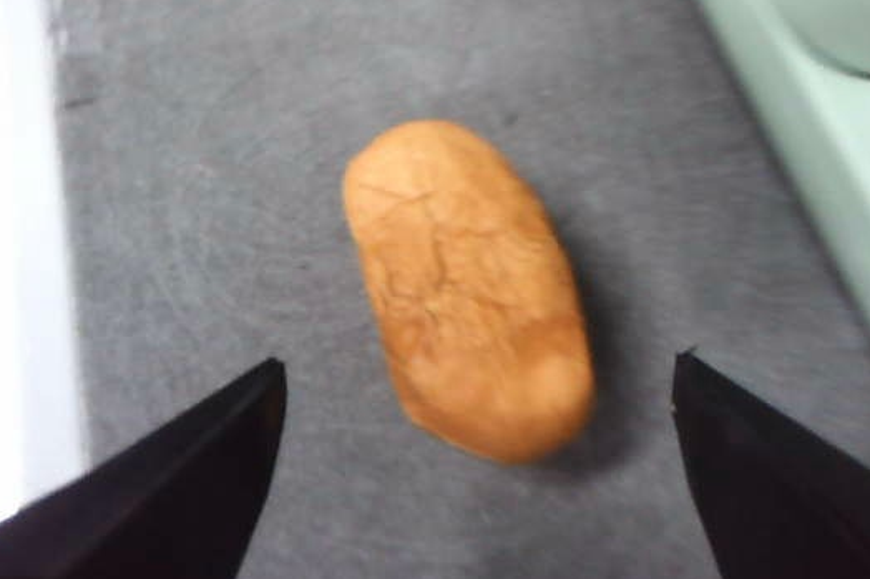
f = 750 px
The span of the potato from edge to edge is 50 millimeters.
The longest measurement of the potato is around 89 millimeters.
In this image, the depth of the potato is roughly 176 millimeters.
